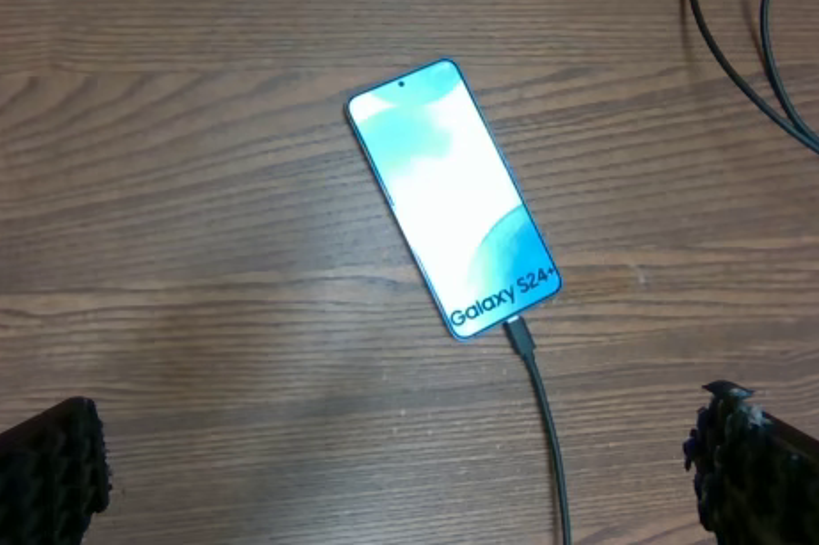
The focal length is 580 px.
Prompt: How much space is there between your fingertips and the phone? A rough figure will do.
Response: ~0.26 metres.

